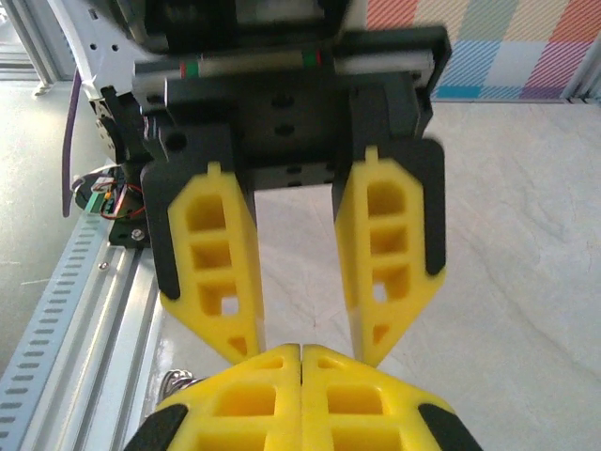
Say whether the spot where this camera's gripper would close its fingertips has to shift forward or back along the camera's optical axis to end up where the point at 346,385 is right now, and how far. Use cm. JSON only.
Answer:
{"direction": "back", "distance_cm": 2.2}

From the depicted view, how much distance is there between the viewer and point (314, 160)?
5.46 inches

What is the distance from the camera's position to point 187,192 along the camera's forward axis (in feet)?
0.334

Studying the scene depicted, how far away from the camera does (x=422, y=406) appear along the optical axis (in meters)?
0.062

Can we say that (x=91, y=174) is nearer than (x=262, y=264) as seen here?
No

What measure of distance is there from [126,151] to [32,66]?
1.680 ft

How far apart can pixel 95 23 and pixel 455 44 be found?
1.983ft

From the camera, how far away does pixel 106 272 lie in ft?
1.302

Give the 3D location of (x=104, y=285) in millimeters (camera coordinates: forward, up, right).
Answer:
(387, -62, -202)

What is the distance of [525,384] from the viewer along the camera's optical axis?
33.0 centimetres

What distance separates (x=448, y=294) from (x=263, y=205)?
241mm

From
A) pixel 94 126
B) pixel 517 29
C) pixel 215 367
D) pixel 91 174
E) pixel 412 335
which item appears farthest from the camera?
pixel 517 29

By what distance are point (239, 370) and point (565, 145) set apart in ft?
2.266

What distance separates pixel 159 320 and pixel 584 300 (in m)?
0.445

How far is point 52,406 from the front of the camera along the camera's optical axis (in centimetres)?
30.7

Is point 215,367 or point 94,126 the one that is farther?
point 94,126

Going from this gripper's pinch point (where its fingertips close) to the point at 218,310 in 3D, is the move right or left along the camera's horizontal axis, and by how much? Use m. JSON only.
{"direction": "left", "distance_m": 0.025}

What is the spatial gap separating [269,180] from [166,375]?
25.7 cm

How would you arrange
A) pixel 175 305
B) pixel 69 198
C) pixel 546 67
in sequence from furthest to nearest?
pixel 546 67 > pixel 69 198 > pixel 175 305

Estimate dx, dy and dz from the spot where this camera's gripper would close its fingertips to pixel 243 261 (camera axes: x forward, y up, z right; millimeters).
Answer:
(10, 25, -16)

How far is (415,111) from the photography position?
0.339 feet

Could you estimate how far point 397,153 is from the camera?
0.336ft

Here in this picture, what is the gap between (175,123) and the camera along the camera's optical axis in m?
0.111

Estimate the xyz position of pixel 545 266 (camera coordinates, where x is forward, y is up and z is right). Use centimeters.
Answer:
(42.0, -4.5, 28.6)

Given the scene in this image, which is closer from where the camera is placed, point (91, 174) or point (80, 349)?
point (80, 349)

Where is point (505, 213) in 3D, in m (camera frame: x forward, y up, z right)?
(0.474, 0.017, 0.271)

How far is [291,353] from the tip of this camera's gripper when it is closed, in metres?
0.011
